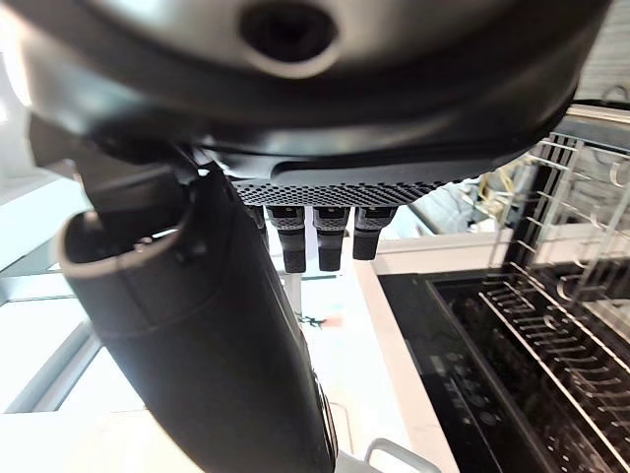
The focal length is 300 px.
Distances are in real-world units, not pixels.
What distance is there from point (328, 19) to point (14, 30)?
43mm

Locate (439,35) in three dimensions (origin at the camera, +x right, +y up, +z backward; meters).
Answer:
(0.017, 0.028, -0.040)

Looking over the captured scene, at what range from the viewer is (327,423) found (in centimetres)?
8.7

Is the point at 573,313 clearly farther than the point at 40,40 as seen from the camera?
Yes

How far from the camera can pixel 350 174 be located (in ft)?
0.20

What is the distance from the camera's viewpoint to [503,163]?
6.0cm

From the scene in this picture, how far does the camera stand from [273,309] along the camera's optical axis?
6.1 centimetres

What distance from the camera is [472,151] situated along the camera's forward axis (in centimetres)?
5.6

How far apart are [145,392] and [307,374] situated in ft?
0.12

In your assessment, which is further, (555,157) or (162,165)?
(555,157)

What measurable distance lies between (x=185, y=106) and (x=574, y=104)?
1.616ft

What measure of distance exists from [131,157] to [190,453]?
0.06m

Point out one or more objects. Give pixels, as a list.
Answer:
- rack (552, 326)

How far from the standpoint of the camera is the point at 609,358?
39.4 centimetres

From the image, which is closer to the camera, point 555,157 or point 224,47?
point 224,47

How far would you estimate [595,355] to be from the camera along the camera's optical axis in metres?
0.40

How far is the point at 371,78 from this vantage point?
43mm

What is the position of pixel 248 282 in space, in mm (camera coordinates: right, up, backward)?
(-12, -7, -56)
